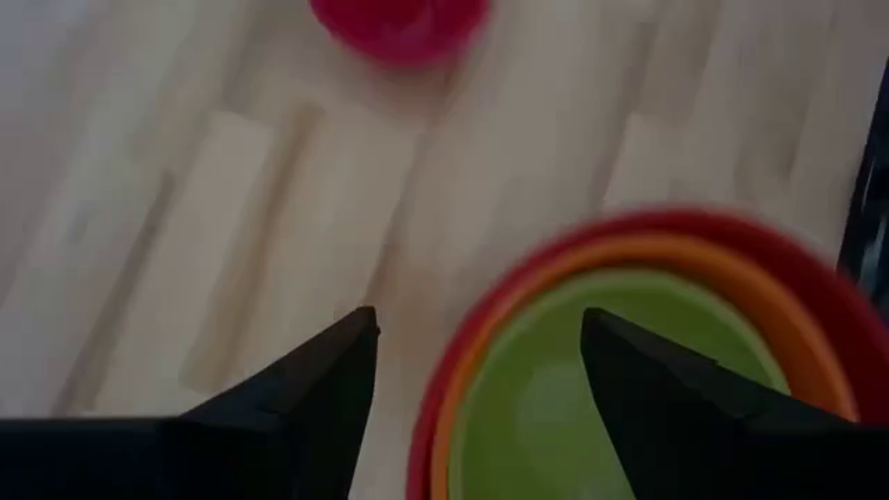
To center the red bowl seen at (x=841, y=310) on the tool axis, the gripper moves 196 mm to the right and 52 mm down.
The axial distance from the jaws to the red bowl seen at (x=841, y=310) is 114 mm.
